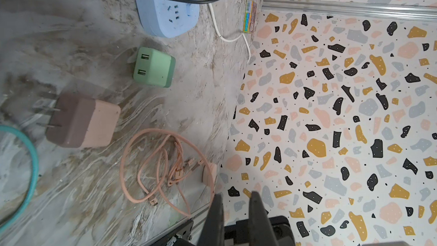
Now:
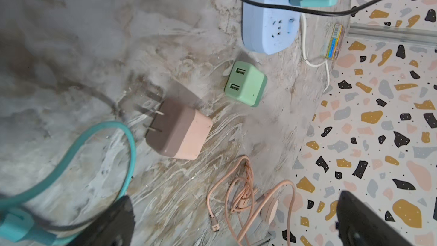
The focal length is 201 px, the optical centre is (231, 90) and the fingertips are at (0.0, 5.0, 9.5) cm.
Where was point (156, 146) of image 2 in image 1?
[58, 141]
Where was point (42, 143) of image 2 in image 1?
out of view
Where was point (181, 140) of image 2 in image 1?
[85, 130]
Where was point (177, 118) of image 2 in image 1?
[74, 111]
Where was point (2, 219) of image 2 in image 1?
out of view
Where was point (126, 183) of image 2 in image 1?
[33, 183]
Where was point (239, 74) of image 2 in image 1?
[144, 60]
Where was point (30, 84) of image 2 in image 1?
out of view
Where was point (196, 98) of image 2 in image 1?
[100, 88]
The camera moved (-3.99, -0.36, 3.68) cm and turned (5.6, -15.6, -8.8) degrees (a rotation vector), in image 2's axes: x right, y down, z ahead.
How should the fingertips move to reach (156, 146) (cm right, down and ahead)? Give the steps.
Same point in image 1: (58, 141)
Lens distortion: small
With the camera's turn undone = (58, 141) rotated by (-5.6, 15.6, 8.8) degrees = (128, 132)
Disparity in x = 128 - 156 = -28 px
Pixels from centre = 128 - 231 = -103 px
Depth = (focal length · move right - pixels from centre · move ahead) / disparity = (201 · (-3.99) - (-103) · 3.68) / (-28) = (-801.99 - (-379.04)) / (-28) = -422.95 / (-28) = 15.1 cm
Right of the camera ≈ -5.7 cm
Down from the camera ≈ 3.9 cm
Offset = (right, down, depth) - fingertips = (-5.7, 3.9, 15.1) - (0.0, 5.0, 9.5) = (-5.7, -1.1, 5.6) cm
Would the fingertips close on that exact spot? no
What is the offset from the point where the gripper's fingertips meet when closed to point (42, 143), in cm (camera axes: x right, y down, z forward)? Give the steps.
Same point in image 1: out of view, so can't triangulate
Estimated depth ≈ 11.3 cm
Right of the camera ≈ -10.6 cm
Down from the camera ≈ 2.7 cm
Offset = (right, down, depth) - fingertips = (-10.6, 2.7, 11.3) - (0.0, 5.0, 9.5) = (-10.6, -2.3, 1.8) cm
Would the fingertips close on that exact spot? no
